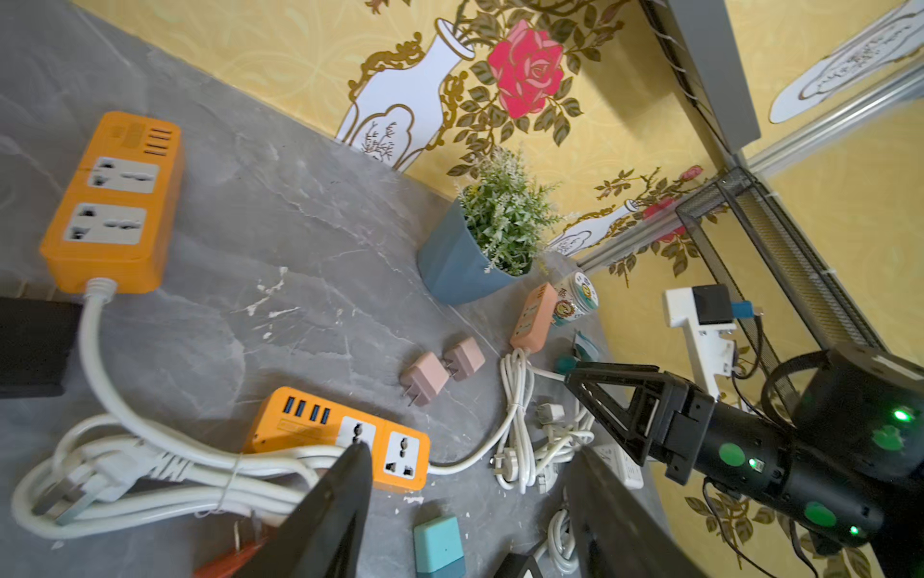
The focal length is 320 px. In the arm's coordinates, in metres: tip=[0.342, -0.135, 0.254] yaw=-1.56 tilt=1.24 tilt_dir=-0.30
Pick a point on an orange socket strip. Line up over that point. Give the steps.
Orange socket strip: at (296, 418)
Spot straight below the gripper: (264, 509)
Offset right in the picture ≈ 0.006 m
Offset up in the picture ≈ 0.059 m
Picture right, in the arm's axes = (cos(yaw), sin(yaw)) = (cos(-1.56), sin(-1.56)) = (0.011, -1.000)
Picture up, in the arm's axes = (-sin(yaw), cos(yaw)) = (1.000, 0.011)
Move = offset right · picture right + offset up · picture up = 0.006 · (0.011, -1.000) + 0.059 · (1.000, 0.011) = (0.059, -0.005) m
Target = tip + move = (0.342, -0.135) + (0.059, -0.005) = (0.401, -0.140) m
Distance to move = √(0.059² + (-0.005)²) = 0.059 m
Lined up before the move (within 0.02 m)? 0.059 ≥ 0.02, so no
